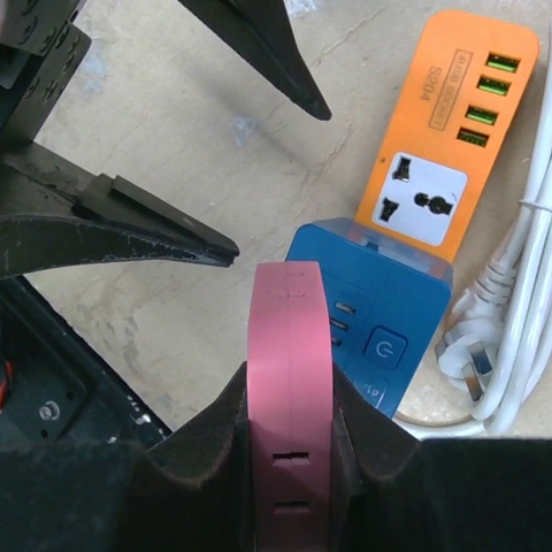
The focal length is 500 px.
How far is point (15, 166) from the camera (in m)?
0.14
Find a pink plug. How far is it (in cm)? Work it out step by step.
Position in the image: (290, 323)
Endpoints: (247, 406), (332, 406)
Size in the image = 332 - 247 = 85 px
Actual size ≈ 1.6 cm
Depth = focal length * actual size / size in the image = 500 * 1.6 / 85 = 9.4 cm
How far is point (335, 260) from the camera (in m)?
0.18
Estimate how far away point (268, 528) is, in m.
0.10
